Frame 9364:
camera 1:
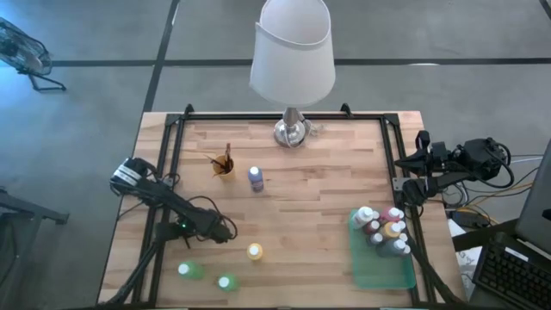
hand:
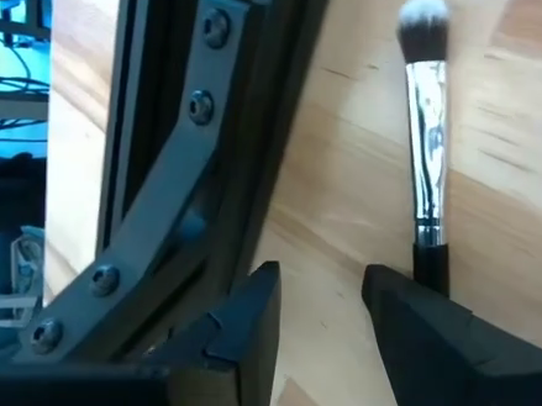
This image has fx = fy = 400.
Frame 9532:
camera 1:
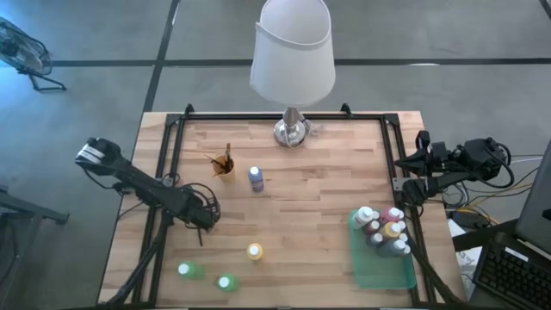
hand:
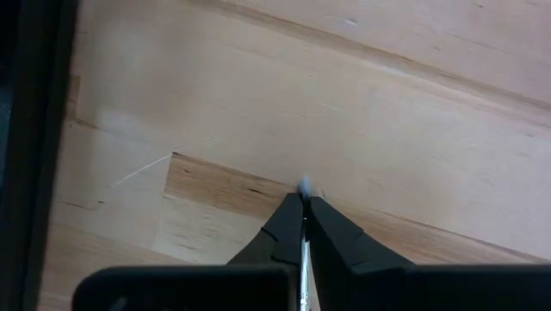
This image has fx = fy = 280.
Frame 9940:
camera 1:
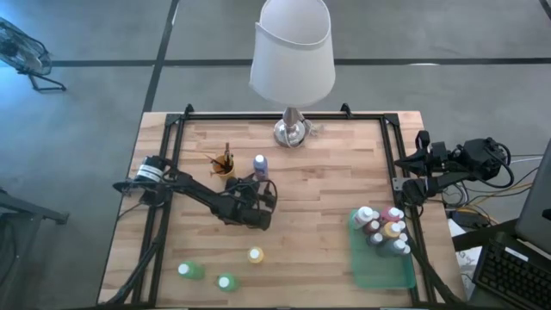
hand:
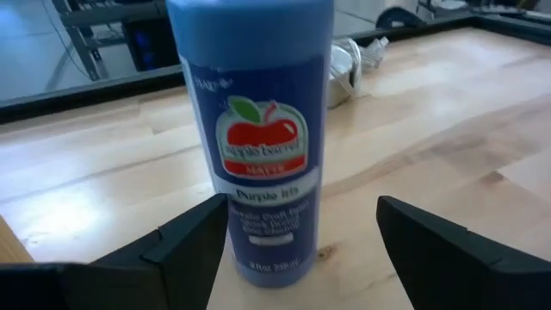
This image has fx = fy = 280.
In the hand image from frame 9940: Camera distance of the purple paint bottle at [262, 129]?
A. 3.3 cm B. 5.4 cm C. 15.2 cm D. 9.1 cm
D

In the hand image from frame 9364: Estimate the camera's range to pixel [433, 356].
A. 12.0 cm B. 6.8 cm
B

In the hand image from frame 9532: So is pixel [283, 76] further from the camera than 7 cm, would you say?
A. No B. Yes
B

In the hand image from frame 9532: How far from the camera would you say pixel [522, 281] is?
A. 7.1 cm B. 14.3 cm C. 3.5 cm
C

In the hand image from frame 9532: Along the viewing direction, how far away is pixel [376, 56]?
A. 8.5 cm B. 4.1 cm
A

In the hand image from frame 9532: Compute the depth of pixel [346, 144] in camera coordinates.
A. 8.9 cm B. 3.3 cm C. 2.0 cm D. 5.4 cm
A

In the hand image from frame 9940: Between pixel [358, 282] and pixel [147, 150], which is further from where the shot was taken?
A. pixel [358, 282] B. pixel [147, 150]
B

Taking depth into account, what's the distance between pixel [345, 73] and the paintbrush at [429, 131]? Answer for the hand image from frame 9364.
2.8 cm

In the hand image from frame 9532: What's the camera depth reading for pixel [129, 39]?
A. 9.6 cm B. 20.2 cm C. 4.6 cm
A

